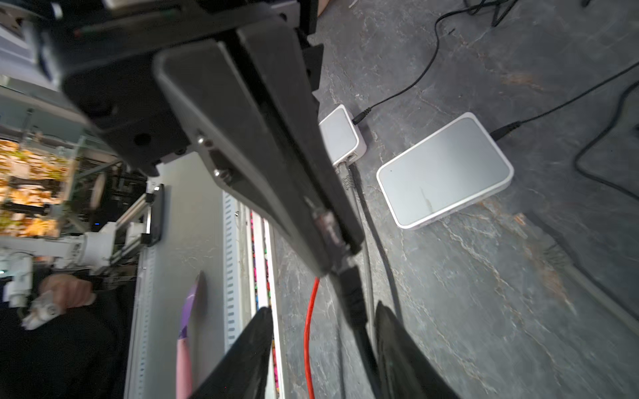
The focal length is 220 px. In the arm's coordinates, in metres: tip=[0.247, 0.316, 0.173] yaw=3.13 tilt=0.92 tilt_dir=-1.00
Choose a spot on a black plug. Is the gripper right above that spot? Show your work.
Black plug: pixel (350, 278)
Where the gripper would land: (417, 282)
Gap right in the picture ~ 0.022 m, ignoring height (the point only appears left of the landing spot because of the viewpoint)
Gap up in the picture ~ 0.017 m
Picture right, in the arm's axes = (cos(yaw), sin(yaw)) = (cos(3.13), sin(3.13)) = (-1.000, 0.012)
Picture up, in the arm's axes = (-sin(yaw), cos(yaw)) = (-0.012, -1.000)
Move = gap right * picture right + gap up * picture up = 0.022 * (-1.000, 0.012) + 0.017 * (-0.012, -1.000) = (-0.022, -0.017) m
Goal = tip + move = (0.247, 0.316) + (-0.022, -0.017) = (0.225, 0.299) m
Length of the move = sqrt((-0.022)**2 + (-0.017)**2) = 0.028 m
Lined up (within 0.02 m)? 0.028 >= 0.02, so no
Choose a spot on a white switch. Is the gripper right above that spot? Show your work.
White switch: pixel (446, 168)
Where the gripper would land: (417, 282)
Gap right in the picture ~ 0.042 m
Gap up in the picture ~ 0.097 m
Picture right, in the arm's axes = (cos(yaw), sin(yaw)) = (cos(3.13), sin(3.13)) = (-1.000, 0.012)
Picture up, in the arm's axes = (-sin(yaw), cos(yaw)) = (-0.012, -1.000)
Move = gap right * picture right + gap up * picture up = 0.042 * (-1.000, 0.012) + 0.097 * (-0.012, -1.000) = (-0.043, -0.096) m
Goal = tip + move = (0.247, 0.316) + (-0.043, -0.096) = (0.204, 0.220) m
Length of the move = sqrt((-0.043)**2 + (-0.096)**2) = 0.105 m
Lined up (within 0.02 m)? 0.105 >= 0.02, so no
